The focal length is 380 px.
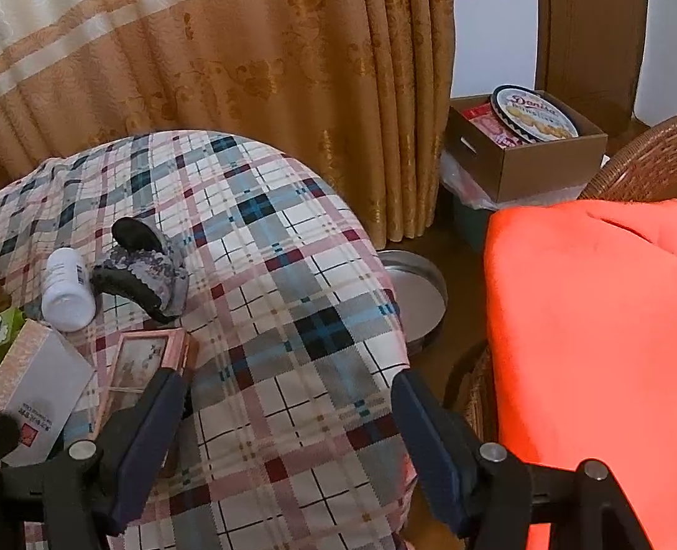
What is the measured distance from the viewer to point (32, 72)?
1.230 feet

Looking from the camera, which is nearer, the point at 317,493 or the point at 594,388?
the point at 317,493

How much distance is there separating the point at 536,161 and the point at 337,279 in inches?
28.81

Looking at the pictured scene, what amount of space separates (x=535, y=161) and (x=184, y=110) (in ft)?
2.313

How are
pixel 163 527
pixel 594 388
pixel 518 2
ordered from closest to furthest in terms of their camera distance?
pixel 163 527 → pixel 594 388 → pixel 518 2

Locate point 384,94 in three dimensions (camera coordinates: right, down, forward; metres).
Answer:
(0.096, -0.341, 0.671)

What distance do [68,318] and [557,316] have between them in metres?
0.381

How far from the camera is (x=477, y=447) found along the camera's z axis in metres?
0.079

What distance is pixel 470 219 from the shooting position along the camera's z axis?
0.881 meters

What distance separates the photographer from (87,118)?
1.557ft

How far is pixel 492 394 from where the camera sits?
0.327 metres

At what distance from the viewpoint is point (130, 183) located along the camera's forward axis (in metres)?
0.301

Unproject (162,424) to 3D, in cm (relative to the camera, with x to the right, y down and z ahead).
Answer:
(-4.5, 4.0, 8.8)

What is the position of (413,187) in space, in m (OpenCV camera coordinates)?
(0.177, -0.199, 0.860)

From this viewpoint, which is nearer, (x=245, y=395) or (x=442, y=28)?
(x=245, y=395)

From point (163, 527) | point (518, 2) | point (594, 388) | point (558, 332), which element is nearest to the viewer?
point (163, 527)

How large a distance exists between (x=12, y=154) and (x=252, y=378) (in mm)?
630

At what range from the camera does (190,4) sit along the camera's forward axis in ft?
1.589

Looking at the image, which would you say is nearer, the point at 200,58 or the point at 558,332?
the point at 558,332

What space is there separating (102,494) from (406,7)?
0.768 metres

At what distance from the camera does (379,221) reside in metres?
0.891

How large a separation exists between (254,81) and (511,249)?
21.14 inches

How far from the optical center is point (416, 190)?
87.9 centimetres
